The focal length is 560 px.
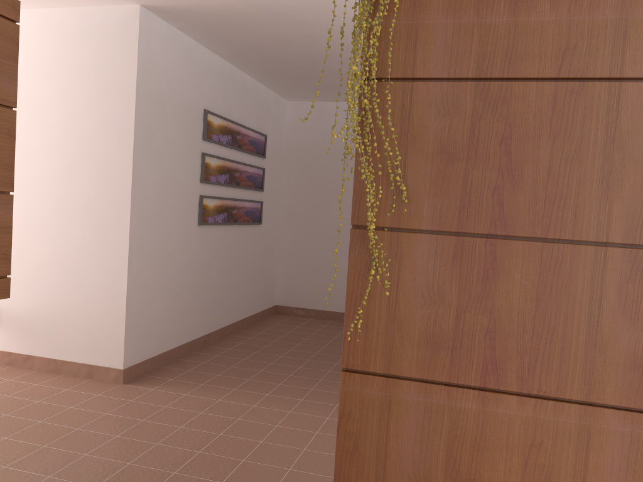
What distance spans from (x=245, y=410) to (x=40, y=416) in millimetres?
1138

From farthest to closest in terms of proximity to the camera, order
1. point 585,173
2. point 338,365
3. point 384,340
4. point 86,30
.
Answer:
point 338,365
point 86,30
point 384,340
point 585,173

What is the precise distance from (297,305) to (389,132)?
204 inches

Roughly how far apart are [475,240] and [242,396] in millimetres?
2577

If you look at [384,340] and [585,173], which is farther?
[384,340]

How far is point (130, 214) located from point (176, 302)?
0.93 metres

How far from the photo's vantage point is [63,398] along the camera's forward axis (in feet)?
11.1

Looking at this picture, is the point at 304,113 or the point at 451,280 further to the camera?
the point at 304,113

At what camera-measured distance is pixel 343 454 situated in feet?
5.12

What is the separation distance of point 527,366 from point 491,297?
0.19 m

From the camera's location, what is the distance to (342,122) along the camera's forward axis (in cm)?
634

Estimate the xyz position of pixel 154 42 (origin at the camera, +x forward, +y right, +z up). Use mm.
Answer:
(3788, -1138, 1352)

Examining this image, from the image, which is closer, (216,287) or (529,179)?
(529,179)

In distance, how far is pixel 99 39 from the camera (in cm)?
369

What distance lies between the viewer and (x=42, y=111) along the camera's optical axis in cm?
383

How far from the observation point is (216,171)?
4823mm

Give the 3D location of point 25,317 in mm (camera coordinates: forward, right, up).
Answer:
(3924, -2086, -542)

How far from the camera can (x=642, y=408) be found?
1.36m

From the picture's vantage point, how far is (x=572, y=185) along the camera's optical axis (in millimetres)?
1380

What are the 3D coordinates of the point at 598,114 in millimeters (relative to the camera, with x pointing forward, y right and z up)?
(1361, 676, 309)

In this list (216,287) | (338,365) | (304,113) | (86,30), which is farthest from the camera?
(304,113)

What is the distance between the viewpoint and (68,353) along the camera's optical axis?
384cm

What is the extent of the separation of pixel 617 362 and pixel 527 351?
0.68ft
